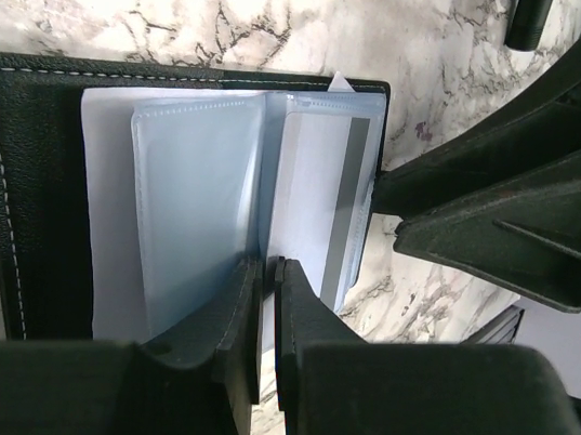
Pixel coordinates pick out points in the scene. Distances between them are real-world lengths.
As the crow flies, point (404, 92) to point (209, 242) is 137 mm.
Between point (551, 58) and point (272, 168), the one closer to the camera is point (272, 168).
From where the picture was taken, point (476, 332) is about 552 mm away.
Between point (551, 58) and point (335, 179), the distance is 362 mm.
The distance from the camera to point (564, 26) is 402 mm.
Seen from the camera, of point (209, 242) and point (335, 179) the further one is point (335, 179).
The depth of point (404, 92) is 211 mm.
